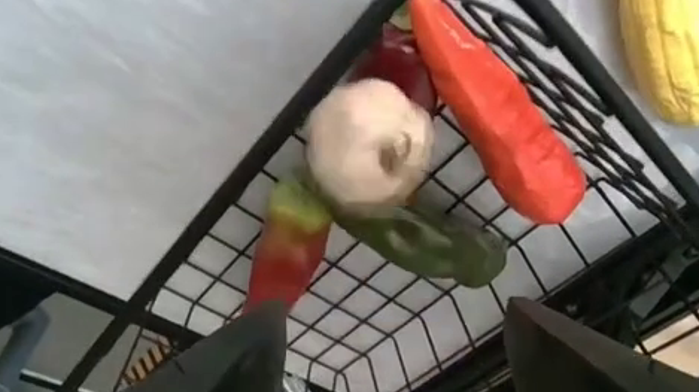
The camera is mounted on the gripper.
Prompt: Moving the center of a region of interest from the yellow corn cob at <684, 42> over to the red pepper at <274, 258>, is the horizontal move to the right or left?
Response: Left

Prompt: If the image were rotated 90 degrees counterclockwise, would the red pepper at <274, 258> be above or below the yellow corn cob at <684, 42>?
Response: Below

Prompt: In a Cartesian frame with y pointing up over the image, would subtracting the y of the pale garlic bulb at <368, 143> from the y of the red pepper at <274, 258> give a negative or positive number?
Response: Negative

